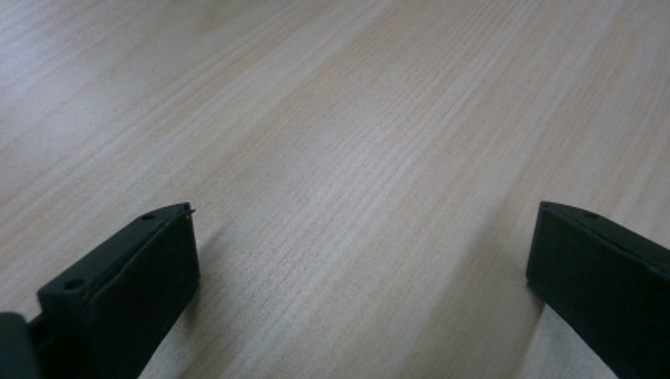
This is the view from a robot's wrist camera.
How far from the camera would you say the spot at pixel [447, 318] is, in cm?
9.3 cm
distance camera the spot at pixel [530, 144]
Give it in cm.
11.9 cm
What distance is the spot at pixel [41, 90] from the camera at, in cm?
12.8 cm
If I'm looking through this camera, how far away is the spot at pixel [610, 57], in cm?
13.9 cm
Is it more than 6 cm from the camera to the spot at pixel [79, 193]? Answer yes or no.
Yes
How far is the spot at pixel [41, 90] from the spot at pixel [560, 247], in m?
0.176 m
